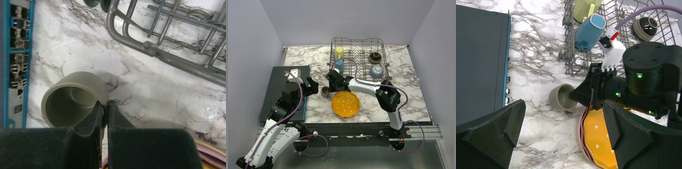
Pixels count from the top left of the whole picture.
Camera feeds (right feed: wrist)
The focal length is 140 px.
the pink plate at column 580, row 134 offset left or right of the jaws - right 3.3 cm
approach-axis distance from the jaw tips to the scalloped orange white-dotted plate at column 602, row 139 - 4.5 cm
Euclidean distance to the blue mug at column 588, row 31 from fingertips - 32.4 cm
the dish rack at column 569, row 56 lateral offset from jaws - right 0.6 cm
